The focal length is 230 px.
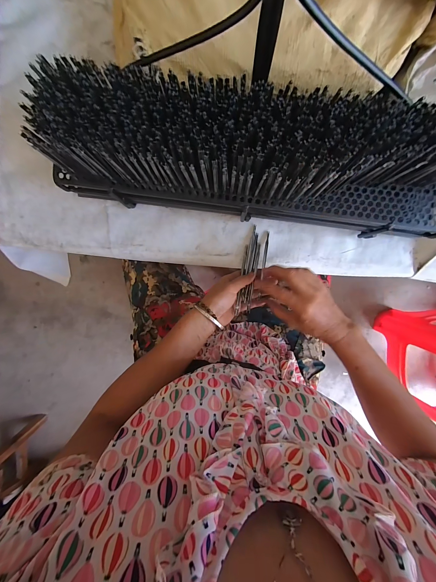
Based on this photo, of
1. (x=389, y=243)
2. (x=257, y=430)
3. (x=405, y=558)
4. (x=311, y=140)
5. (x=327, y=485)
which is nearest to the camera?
(x=405, y=558)

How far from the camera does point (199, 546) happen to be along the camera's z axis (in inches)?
5.46

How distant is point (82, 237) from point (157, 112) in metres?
0.268

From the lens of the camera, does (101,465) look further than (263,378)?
No

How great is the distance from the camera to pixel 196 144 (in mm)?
269

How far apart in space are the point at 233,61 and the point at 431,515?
1.796ft

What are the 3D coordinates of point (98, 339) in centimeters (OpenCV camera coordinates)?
(-56.6, 22.8, 107.6)

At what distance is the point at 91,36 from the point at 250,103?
1.320 feet

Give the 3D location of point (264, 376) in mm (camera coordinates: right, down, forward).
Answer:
(64, 118, 315)

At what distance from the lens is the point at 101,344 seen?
1.073 metres

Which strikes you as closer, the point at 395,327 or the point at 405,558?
the point at 405,558

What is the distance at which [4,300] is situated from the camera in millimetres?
1087

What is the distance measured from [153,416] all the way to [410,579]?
0.212 m

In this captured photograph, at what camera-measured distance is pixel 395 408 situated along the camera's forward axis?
1.068ft

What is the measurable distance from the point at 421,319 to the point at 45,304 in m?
1.589

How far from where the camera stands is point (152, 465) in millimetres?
195

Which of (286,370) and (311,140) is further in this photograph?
(286,370)

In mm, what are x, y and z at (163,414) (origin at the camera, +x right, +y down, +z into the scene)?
(-58, 130, 241)

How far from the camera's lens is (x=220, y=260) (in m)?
0.430

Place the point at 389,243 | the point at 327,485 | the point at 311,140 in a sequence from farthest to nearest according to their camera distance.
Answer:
the point at 389,243
the point at 311,140
the point at 327,485

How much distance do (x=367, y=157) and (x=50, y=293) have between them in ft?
4.114

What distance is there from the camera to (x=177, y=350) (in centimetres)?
34.4

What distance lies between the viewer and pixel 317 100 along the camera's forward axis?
0.262m
